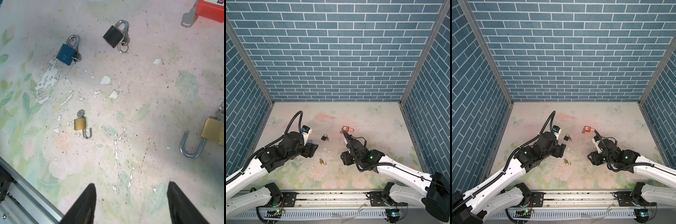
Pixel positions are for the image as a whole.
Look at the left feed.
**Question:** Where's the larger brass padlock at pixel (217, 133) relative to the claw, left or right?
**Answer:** right

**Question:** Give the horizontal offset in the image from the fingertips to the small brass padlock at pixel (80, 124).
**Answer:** 9.2 centimetres to the left

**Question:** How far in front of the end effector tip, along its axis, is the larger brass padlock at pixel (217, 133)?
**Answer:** about 7.8 centimetres

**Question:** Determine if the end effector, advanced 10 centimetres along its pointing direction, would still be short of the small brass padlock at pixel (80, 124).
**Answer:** yes

